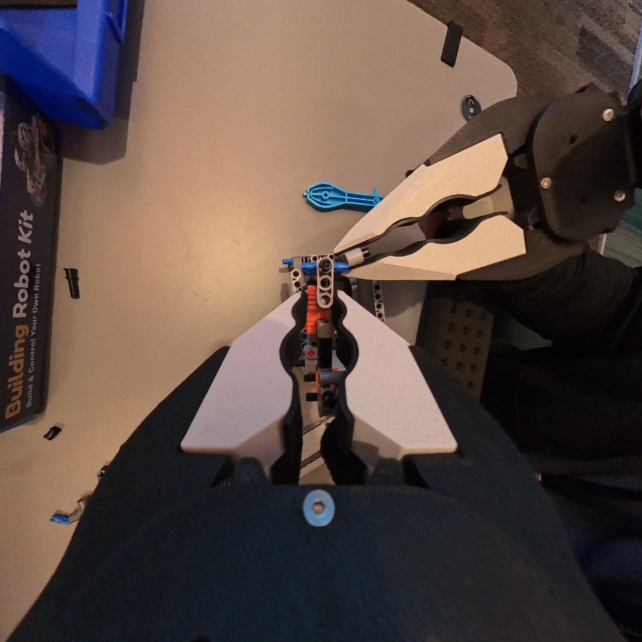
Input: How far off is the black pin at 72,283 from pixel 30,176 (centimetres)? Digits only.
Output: 7.6
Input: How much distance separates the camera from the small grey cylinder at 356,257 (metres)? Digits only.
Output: 0.146
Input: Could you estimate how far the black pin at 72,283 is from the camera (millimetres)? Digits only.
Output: 217
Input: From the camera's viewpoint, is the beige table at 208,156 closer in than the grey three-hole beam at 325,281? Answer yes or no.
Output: No.
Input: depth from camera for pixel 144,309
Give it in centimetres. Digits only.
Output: 23.8
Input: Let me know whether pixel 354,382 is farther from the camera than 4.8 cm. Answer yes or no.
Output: Yes.
